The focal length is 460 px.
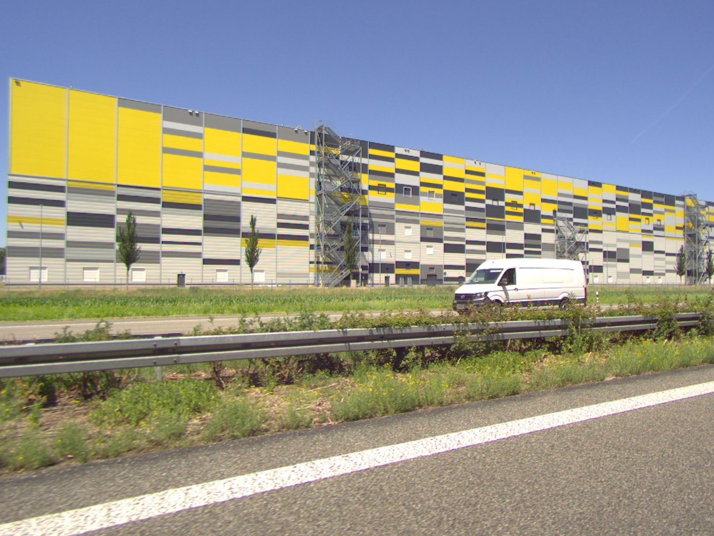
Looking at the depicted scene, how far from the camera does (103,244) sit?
225 ft

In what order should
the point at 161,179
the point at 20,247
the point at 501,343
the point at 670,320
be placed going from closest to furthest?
the point at 501,343
the point at 670,320
the point at 20,247
the point at 161,179

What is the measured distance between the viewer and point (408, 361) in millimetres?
6710

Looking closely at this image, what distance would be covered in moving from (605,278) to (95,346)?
2413 centimetres

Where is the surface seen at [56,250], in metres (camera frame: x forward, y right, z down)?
(65.53, -43.19, -2.41)

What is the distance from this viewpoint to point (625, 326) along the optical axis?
33.9 feet

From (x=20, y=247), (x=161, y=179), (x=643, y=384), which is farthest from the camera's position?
(x=161, y=179)

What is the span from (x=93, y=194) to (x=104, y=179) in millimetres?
2775

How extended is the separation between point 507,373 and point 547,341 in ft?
11.6

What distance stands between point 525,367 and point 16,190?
76.1 meters

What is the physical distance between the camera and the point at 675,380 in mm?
6372

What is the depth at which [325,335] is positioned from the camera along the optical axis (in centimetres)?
631

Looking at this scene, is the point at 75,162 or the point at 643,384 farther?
the point at 75,162

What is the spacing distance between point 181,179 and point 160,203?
16.4 feet

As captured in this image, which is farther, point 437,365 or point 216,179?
point 216,179

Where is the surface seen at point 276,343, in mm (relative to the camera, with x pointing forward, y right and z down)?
(5924, -1046, 937)

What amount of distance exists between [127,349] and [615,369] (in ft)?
22.4

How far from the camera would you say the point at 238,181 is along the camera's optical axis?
259 feet

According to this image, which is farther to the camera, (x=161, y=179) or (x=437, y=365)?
(x=161, y=179)

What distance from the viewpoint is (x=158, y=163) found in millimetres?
72606

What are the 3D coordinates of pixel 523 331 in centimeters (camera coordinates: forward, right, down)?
(814, 296, 108)

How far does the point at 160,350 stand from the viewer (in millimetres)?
5235

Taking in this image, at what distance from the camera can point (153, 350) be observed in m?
5.24
